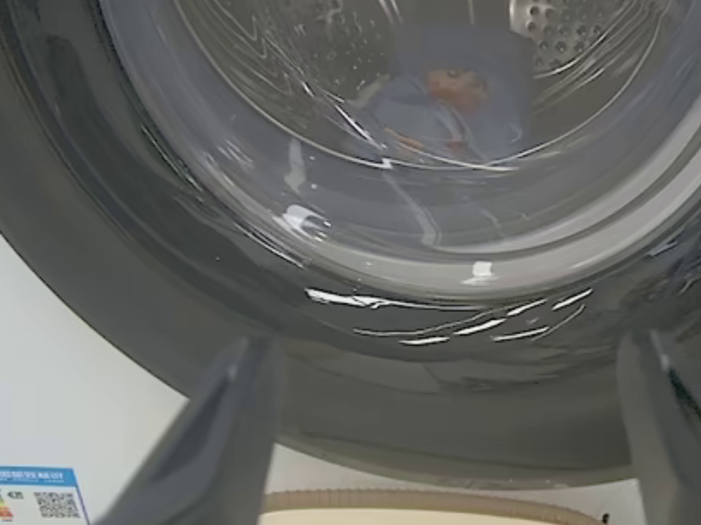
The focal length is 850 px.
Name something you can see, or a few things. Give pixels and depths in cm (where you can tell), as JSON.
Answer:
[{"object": "drum", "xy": [452, 102]}, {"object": "door", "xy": [446, 348], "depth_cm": 41.1}]

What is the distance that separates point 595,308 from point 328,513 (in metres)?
0.23

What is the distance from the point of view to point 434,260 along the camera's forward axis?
0.42 metres

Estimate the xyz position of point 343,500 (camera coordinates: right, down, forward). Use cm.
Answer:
(-0.2, 14.3, 51.8)

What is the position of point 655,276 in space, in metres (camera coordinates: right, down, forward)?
(0.136, 0.007, 0.360)

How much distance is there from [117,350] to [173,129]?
5.62 inches

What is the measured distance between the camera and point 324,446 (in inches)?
16.27

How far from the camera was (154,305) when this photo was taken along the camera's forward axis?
0.42 meters

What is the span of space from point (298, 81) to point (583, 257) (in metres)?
0.16

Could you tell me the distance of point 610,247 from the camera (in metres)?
0.38

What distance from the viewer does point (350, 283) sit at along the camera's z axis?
0.42 metres

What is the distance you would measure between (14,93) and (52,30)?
3.1cm

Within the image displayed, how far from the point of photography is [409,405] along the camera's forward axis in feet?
1.33

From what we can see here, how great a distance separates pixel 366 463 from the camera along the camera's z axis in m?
0.41

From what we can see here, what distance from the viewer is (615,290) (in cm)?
37.5
